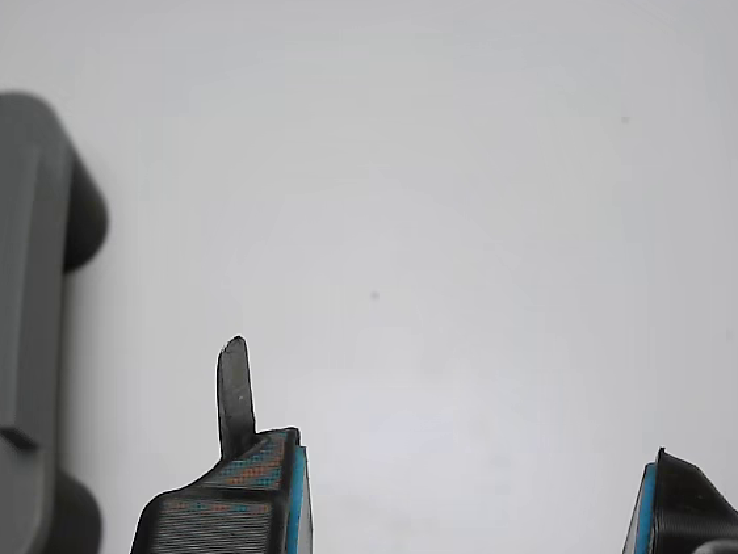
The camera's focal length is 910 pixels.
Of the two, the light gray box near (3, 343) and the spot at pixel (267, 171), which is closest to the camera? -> the light gray box near (3, 343)
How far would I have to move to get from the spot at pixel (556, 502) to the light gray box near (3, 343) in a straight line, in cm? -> 17.4 cm
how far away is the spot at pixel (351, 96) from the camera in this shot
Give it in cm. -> 34.3 cm
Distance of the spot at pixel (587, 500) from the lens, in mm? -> 272 mm
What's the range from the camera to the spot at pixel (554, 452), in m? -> 0.280 m
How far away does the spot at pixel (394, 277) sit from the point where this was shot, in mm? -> 310 mm
